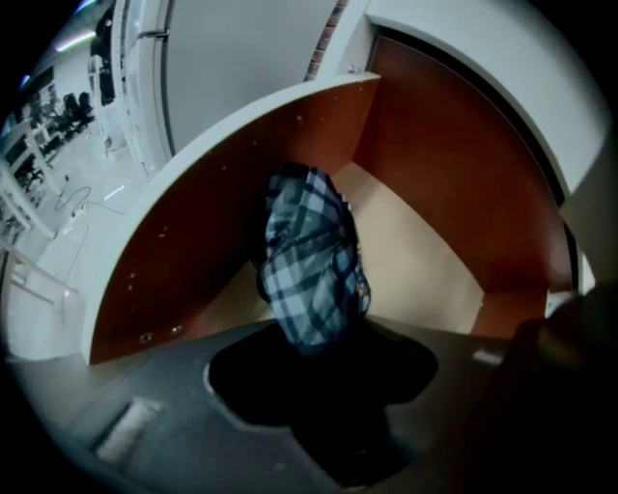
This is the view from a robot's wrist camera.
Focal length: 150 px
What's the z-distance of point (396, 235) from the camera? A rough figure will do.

150 mm.

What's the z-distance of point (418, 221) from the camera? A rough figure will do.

156 mm.

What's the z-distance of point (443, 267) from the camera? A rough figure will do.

141 mm.

